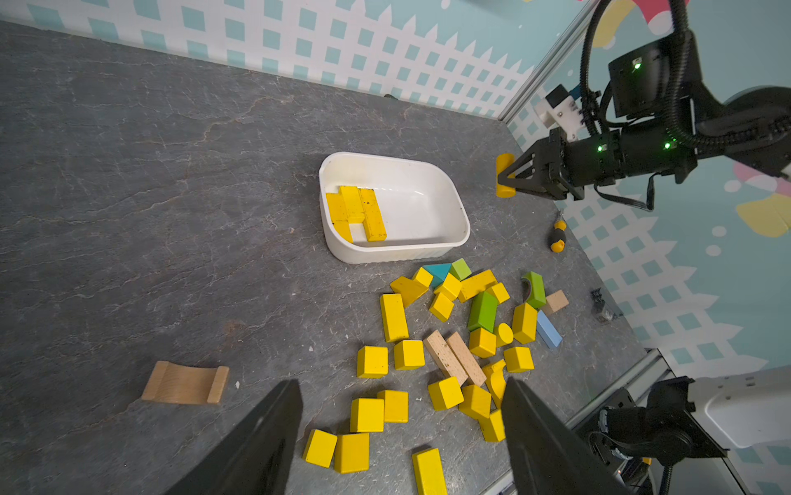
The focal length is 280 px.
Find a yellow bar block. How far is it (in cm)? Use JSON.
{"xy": [372, 222], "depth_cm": 44.4}
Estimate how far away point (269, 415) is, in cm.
7.5
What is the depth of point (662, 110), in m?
0.282
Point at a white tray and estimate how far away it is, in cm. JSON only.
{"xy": [427, 224], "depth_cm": 51.8}
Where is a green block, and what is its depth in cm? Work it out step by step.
Location: (484, 303)
Endpoints: (480, 327), (486, 292)
Span in pixels = √((486 - 480)² + (327 - 292)²) = 36 px
True span ≈ 5.8 cm
Distance from the camera = focal length · true span / span in pixels = 280 · 5.8 / 36 = 45.1 cm
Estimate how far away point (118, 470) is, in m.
0.229
